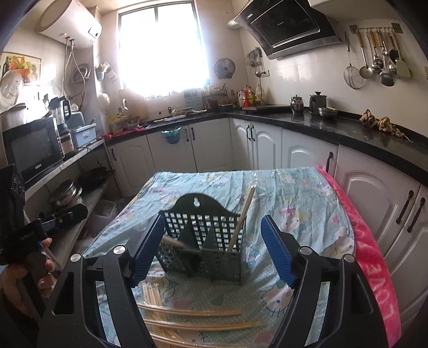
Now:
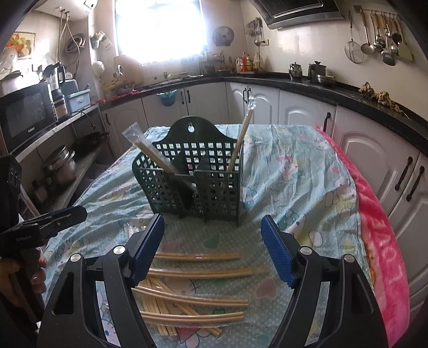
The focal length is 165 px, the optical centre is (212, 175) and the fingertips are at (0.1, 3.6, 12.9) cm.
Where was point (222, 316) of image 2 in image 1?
out of view
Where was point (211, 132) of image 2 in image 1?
[215, 207]
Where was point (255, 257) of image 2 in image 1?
[255, 312]
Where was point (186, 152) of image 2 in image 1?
[193, 222]
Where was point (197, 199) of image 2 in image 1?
[204, 265]
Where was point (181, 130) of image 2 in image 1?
[188, 204]
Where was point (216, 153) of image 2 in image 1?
[220, 225]
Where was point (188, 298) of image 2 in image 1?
[198, 345]
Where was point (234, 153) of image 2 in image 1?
[238, 228]
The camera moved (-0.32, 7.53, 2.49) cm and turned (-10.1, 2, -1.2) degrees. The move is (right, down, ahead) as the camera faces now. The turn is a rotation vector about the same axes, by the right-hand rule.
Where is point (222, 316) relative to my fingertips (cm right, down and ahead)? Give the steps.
Same point in image 1: out of view, so can't triangulate
Estimated depth ≈ 14.2 cm
Right of the camera ≈ 1.2 cm
Down from the camera ≈ 16.7 cm
From the fingertips = (right, down, depth) − fingertips = (1.2, 16.7, 14.2) − (0.1, 3.6, 12.9) = (1.1, 13.1, 1.3) cm
Between the fingers? no
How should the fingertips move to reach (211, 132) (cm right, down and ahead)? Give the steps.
Same point in image 1: (215, 207)
Lens distortion: small
Without the rotation = (215, 207) rotated by (10.1, -2, 1.2) degrees = (209, 178)
Disparity in y = 178 − 132 = 46 px
Pixels from centre = 178 − 175 = 3 px
Depth = (focal length × move down − pixels from centre × move ahead) / disparity = (165 × 7.53 − 3 × 2.49) / 46 = (1242.45 − 7.47) / 46 = 1234.98 / 46 = 26.8 cm
Right of the camera ≈ -0.2 cm
Down from the camera ≈ -7.2 cm
From the fingertips = (right, down, depth) − fingertips = (-0.2, -7.2, 26.8) − (0.1, 3.6, 12.9) = (-0.3, -10.8, 13.9) cm
Between the fingers? no
